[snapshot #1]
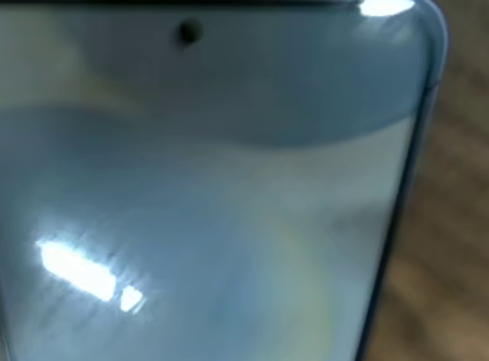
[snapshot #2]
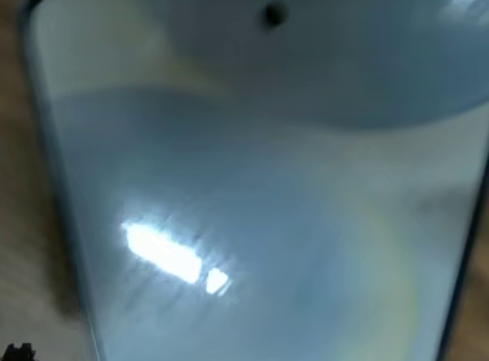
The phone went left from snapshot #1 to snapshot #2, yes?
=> No
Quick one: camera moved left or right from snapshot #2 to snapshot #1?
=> Right
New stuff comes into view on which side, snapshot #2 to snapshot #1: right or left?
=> Right
